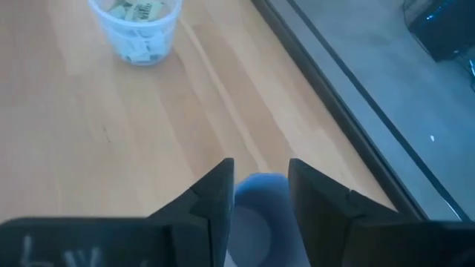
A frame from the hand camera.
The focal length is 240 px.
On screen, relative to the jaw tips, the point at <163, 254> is lower.
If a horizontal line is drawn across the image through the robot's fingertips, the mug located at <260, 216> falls below it.
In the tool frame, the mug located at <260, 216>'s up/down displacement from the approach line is 130 mm down.
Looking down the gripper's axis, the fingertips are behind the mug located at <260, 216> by 126 mm.
